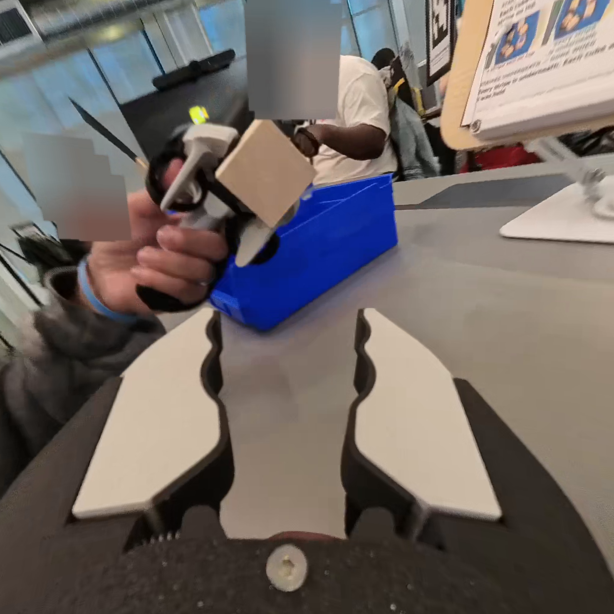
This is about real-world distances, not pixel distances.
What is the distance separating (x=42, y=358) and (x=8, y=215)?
5357mm

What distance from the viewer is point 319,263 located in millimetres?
472

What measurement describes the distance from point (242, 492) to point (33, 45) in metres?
4.889

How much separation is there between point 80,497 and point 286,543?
0.130 ft

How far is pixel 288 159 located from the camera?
182mm

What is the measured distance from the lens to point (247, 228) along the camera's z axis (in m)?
0.263

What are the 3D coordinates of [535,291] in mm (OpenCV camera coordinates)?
(205, -12, 316)

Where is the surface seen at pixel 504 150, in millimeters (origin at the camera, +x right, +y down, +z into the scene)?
(1333, -1050, 2462)

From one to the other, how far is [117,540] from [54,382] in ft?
1.024

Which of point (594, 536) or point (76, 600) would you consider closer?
point (76, 600)

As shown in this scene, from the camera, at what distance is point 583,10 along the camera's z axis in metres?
0.306

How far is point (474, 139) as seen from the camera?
39.5 centimetres

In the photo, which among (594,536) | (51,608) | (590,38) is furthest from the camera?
(590,38)

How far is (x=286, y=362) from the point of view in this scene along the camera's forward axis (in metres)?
0.364

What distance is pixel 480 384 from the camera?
0.244m

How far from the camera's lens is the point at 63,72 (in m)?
4.106

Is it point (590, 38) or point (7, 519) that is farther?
point (590, 38)

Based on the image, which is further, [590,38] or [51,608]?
[590,38]

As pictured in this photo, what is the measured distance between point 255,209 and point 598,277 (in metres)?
0.300

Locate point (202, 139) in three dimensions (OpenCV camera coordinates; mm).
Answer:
(-64, -100, 209)

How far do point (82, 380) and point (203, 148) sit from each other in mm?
236

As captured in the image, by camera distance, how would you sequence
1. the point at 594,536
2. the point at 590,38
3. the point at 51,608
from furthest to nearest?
the point at 590,38, the point at 594,536, the point at 51,608

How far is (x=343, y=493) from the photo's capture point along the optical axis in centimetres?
20.5
